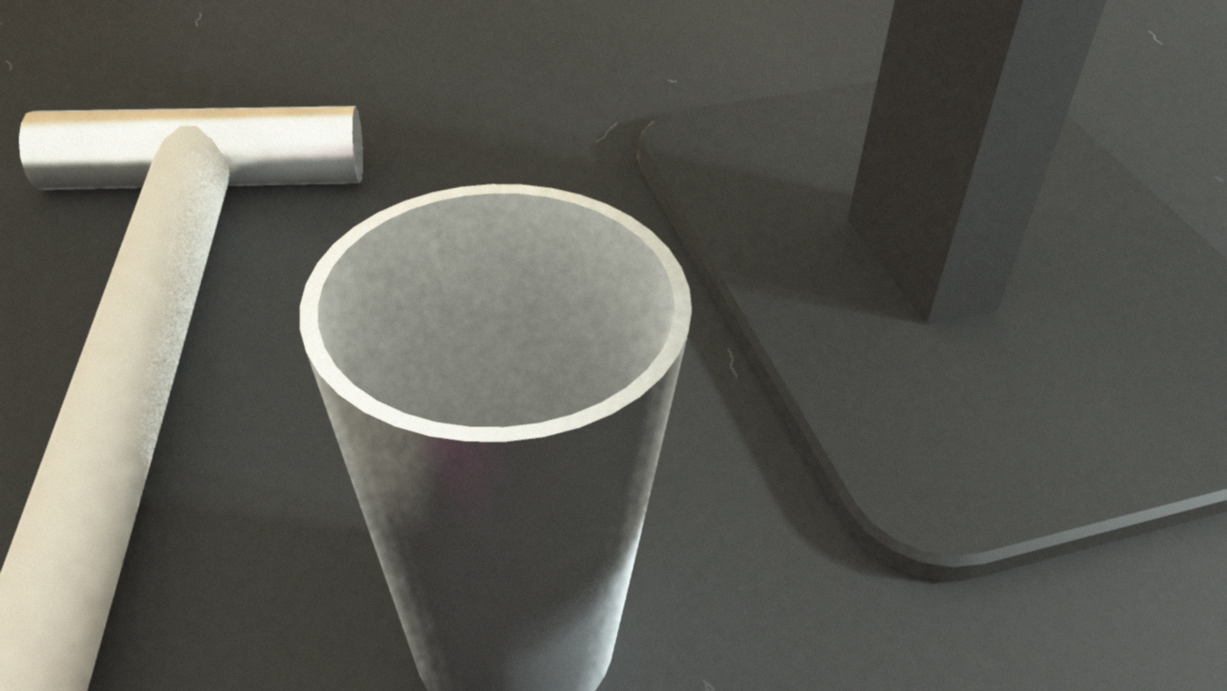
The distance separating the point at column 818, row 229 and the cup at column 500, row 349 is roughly one hundred sixty-nine millimetres.
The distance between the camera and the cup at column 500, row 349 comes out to two hundred forty-nine millimetres.
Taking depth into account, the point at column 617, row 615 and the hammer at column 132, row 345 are one hundred fifty-seven millimetres apart.
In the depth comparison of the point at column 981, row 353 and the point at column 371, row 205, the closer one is the point at column 981, row 353.
